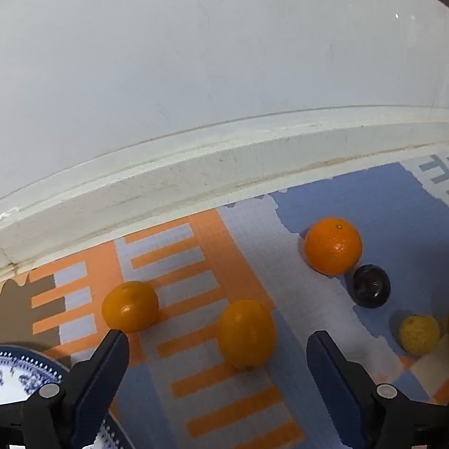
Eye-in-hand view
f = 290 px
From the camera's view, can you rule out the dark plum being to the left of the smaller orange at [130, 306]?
yes
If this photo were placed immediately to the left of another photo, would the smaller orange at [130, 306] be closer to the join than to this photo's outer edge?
no
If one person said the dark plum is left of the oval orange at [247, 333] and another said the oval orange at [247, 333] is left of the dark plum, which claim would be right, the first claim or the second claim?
the second claim
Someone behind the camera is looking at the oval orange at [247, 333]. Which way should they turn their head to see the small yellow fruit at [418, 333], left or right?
right
